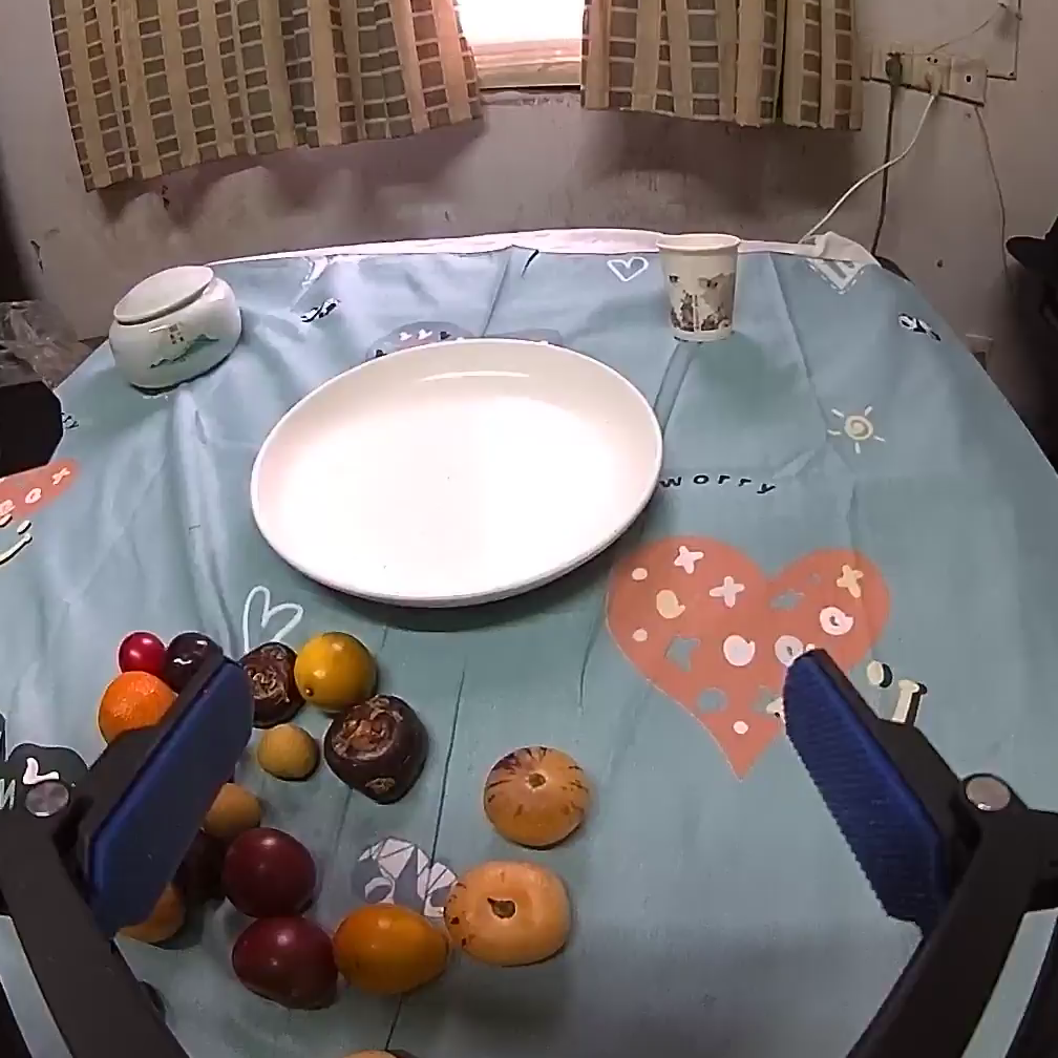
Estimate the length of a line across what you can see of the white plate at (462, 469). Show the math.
True size ≈ 24.8 cm
Edges: (253, 514), (660, 432)
Size in the image = √((660 − 253)² + (514 − 432)²) = 415 px
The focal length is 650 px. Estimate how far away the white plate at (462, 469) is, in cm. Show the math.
Depth = focal length × true size / size in the image = 650 × 24.8 / 415 = 38.8 cm
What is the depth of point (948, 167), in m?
0.922
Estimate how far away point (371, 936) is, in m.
0.180
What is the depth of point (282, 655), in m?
0.295
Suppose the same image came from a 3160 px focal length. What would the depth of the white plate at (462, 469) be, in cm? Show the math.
Depth = focal length × true size / size in the image = 3160 × 24.8 / 415 = 188.8 cm
